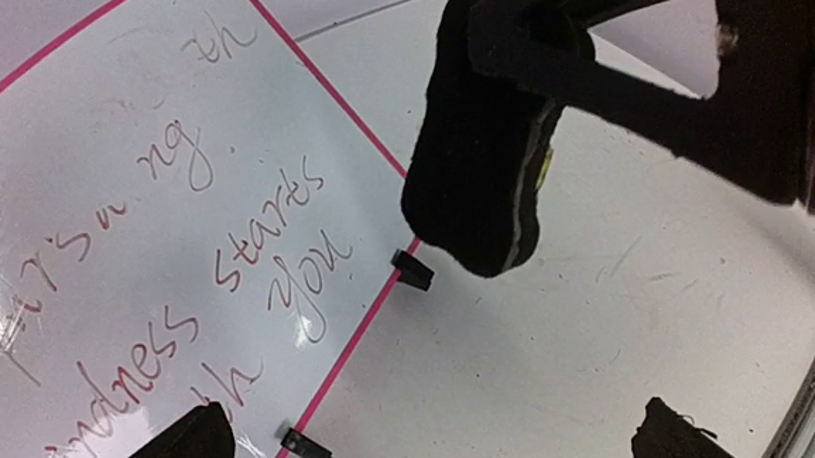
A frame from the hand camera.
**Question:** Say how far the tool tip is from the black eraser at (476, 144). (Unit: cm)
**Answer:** 6.8cm

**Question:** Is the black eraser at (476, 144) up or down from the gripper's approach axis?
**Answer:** up

